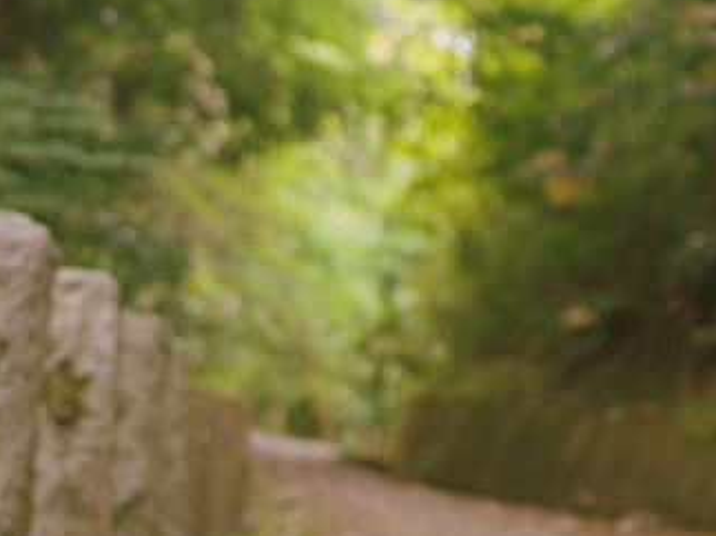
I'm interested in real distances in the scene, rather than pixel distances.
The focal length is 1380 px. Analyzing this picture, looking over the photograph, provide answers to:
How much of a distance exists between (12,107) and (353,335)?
14931 millimetres

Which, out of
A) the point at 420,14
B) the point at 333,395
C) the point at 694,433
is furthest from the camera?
the point at 333,395

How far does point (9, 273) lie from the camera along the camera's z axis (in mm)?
4433

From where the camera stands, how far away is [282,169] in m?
18.8

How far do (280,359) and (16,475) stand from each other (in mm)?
13375

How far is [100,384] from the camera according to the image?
565 centimetres

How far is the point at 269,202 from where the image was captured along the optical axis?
1704cm

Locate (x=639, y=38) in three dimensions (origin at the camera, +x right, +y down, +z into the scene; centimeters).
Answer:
(259, -211, 1255)

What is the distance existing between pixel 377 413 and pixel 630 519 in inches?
402

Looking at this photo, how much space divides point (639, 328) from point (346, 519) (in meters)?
5.27

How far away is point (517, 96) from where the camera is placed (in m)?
14.6

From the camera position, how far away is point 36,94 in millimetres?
8540

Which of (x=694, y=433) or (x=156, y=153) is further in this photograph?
(x=694, y=433)

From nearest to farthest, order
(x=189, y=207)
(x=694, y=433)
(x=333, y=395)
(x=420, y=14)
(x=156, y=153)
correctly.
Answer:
(x=156, y=153) < (x=694, y=433) < (x=189, y=207) < (x=420, y=14) < (x=333, y=395)

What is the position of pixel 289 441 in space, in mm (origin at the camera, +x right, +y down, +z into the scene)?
(-1281, 3251, 26194)

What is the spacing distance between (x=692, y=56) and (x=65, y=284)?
8.01 m

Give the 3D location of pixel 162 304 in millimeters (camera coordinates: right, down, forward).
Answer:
(-1475, 273, 10561)

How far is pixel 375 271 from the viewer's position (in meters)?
24.7

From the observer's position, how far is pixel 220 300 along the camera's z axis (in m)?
16.9

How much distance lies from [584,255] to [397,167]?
42.8 feet

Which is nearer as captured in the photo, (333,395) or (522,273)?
(522,273)

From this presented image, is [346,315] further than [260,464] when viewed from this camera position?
Yes

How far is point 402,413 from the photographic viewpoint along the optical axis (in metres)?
19.1
